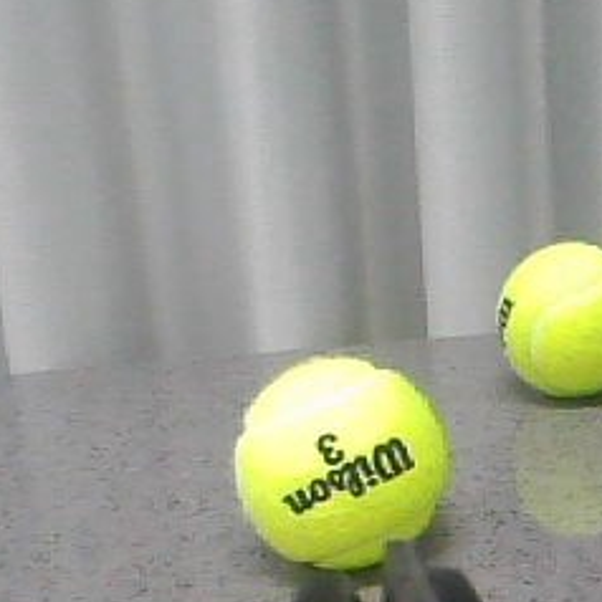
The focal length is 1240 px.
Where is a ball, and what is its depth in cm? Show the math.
Position in the image: (342, 441)
Edge pixels: (236, 462), (448, 462)
Span in the image = 448 − 236 = 212 px
Real span ≈ 6.6 cm
Depth = focal length × real span ÷ span in the image = 1240 × 6.6 ÷ 212 = 38.6 cm
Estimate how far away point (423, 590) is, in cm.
10.9
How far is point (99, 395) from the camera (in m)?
0.63
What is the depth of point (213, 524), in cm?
44.7
